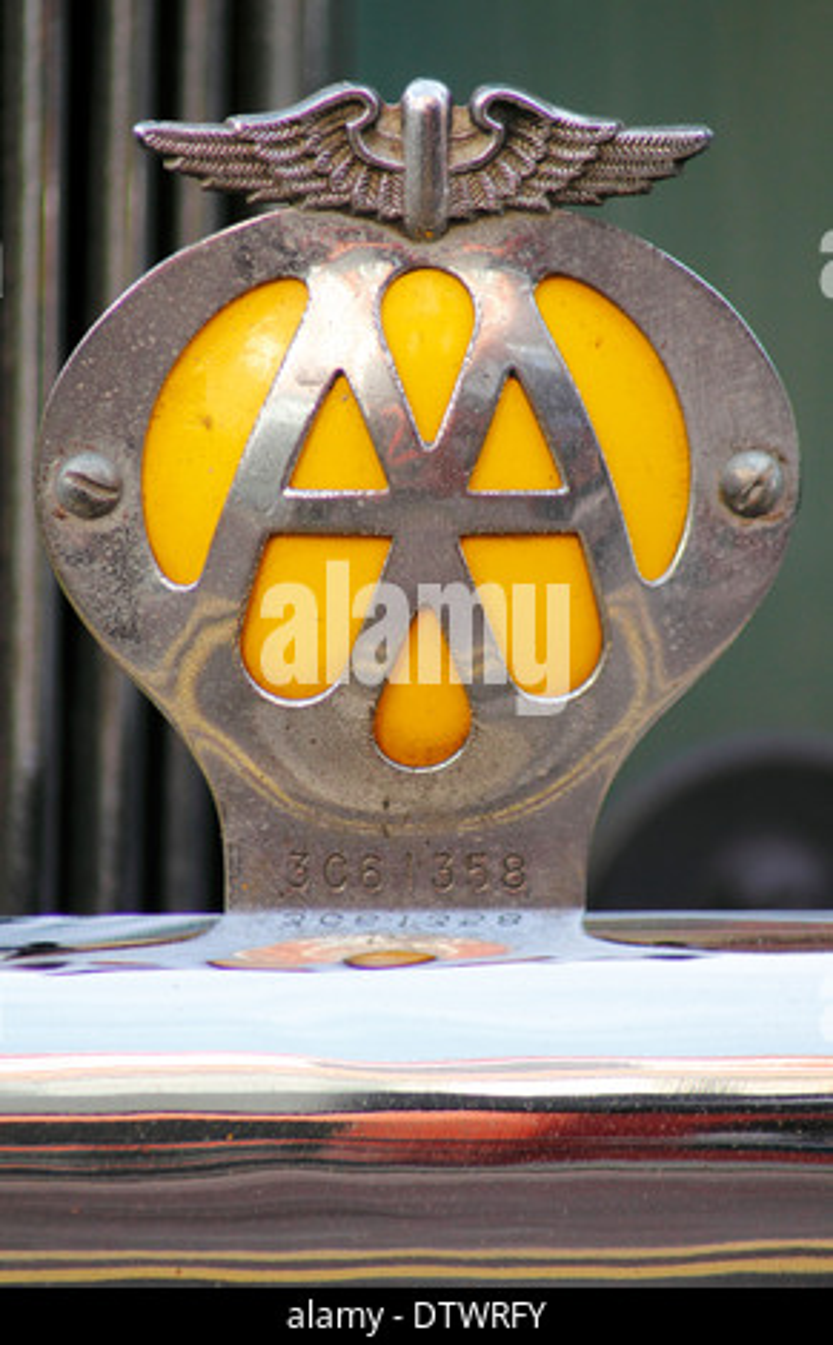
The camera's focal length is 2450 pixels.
Not the length, the width: how wide is the yellow enamel panel at [213, 422]? Answer: about 2.2 cm
Not the length, the width: how wide is the chrome badge at [416, 493]? Answer: about 11.4 cm
Determine the length of the yellow enamel panel at [213, 422]. Answer: about 4.6 cm
Is the metal wing at [287, 153] or the winged emblem the larger object? Answer: the winged emblem
what depth is the metal wing at [287, 153] at Answer: about 37.4 cm
